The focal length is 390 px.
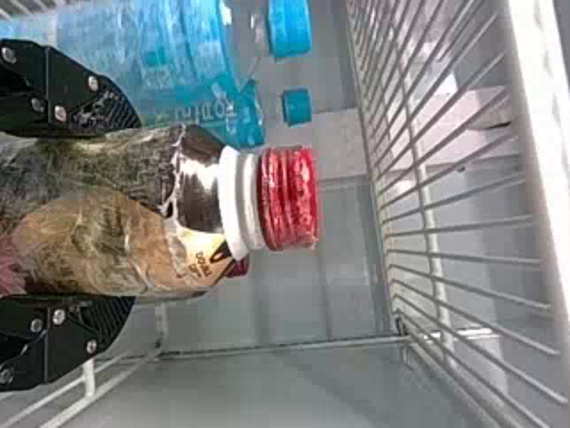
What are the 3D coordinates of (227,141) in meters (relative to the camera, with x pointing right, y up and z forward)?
(-0.049, 0.061, 0.326)

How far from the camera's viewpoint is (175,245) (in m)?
0.126

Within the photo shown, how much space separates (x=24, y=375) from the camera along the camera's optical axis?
10.7cm

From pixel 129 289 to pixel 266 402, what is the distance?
19.9 cm

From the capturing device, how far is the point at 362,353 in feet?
1.300

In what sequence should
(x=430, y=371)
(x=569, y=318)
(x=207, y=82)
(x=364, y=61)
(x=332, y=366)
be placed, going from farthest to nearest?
(x=364, y=61) > (x=332, y=366) > (x=430, y=371) > (x=207, y=82) > (x=569, y=318)

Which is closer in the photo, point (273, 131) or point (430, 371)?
point (430, 371)

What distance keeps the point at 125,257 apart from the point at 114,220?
1.3cm

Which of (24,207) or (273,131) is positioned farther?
(273,131)

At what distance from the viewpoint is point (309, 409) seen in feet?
0.899

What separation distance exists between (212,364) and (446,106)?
33.4cm

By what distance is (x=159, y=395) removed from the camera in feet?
1.081

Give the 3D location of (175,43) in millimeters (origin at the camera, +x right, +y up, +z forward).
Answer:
(-56, 87, 194)

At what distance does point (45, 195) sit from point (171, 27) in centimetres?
11.0

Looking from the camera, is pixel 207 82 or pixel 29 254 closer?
pixel 29 254

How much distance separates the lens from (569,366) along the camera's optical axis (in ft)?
0.422

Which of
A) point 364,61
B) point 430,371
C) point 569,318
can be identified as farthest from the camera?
point 364,61

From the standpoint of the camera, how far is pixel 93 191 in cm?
13.0

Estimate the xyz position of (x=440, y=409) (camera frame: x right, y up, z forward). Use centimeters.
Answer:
(10.1, -12.7, 25.5)

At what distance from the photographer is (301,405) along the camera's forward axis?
280 mm

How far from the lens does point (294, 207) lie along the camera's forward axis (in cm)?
13.4

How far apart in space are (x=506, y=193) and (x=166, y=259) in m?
0.454

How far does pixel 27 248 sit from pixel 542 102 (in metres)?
0.184
